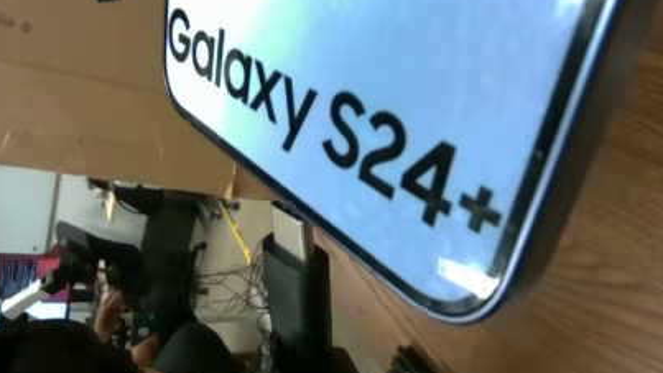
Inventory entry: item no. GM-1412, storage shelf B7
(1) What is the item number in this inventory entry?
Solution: Item no. GM-1412
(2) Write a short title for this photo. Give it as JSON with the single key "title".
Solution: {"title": "Smartphone Close-Up Above a Cluttered Workspace"}
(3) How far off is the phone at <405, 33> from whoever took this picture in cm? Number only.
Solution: 5.3
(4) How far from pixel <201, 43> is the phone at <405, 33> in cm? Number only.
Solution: 4.3
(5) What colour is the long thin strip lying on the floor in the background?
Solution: The strip on the floor is yellow.
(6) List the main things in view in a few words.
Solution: Phone, cardboard, wooden surface, cables, seated person
